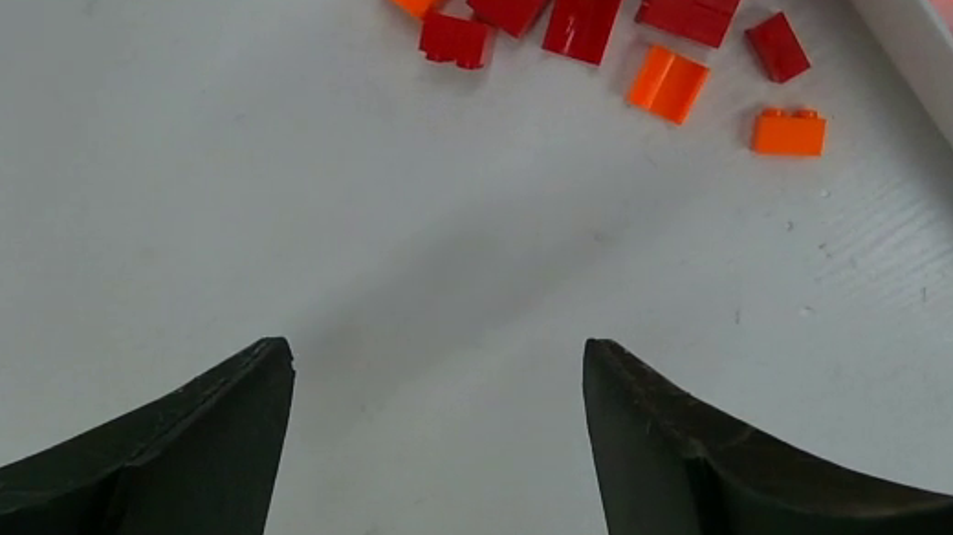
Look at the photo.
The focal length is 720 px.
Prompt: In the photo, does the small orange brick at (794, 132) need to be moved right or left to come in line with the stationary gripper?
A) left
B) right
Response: A

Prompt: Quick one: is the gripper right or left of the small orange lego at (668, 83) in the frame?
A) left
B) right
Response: A

